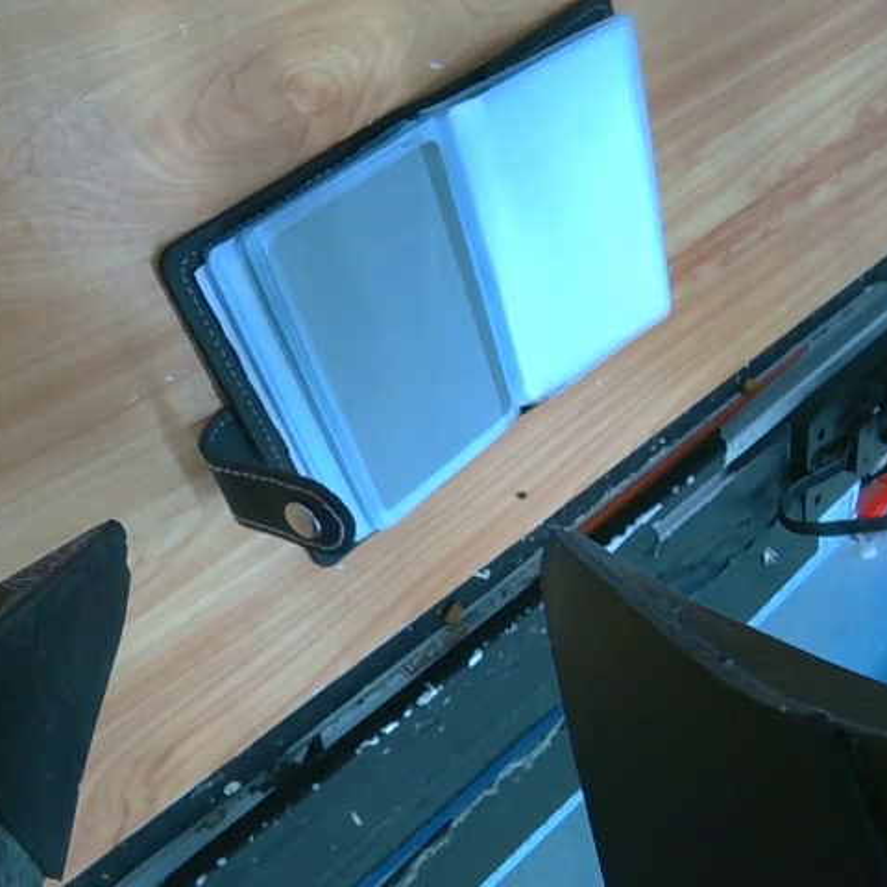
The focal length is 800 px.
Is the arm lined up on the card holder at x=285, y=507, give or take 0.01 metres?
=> No
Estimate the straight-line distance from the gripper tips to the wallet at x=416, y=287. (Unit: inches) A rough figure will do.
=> 3 inches
